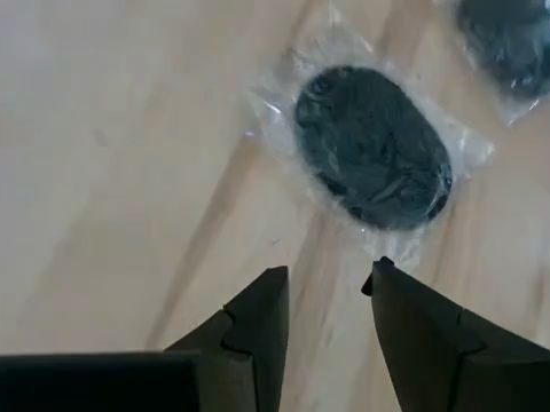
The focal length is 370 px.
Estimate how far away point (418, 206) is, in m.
0.199
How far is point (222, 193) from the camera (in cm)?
17.4
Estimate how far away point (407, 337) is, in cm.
8.0
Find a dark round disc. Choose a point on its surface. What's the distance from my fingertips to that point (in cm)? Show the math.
Where the fingertips would meet: at (328, 274), depth ~ 11.0 cm
Dark round disc: at (371, 147), depth ~ 20.0 cm
Forward = object depth - fingertip depth = 20.0 - 11.0 = 9.0 cm
Right of the fingertips ~ 3.2 cm
Down from the fingertips ~ -5.3 cm
Distance = sqrt(forward**2 + right**2 + down**2) = sqrt(9.0**2 + 3.2**2 + (-5.3)**2) = 10.9 cm
